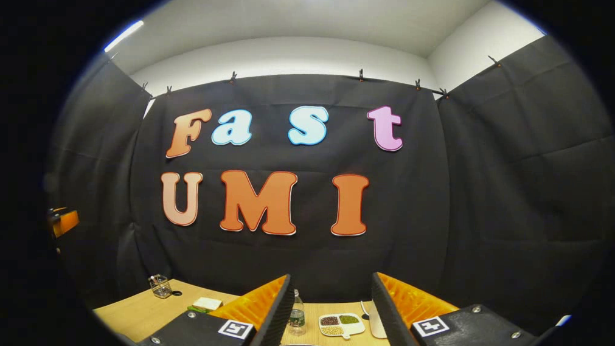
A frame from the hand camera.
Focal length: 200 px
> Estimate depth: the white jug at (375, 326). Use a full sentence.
Looking through the camera, the white jug at (375, 326) is about 38.5 cm away.
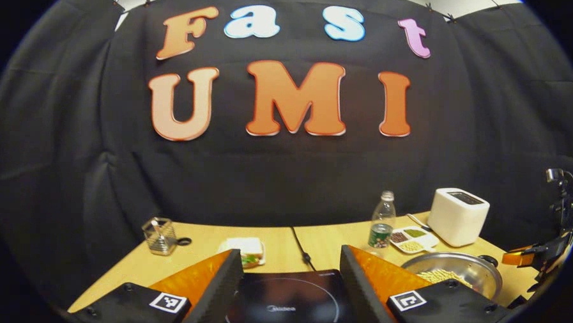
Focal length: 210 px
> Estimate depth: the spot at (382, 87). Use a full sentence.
Looking through the camera, the spot at (382, 87) is about 75.6 cm away.
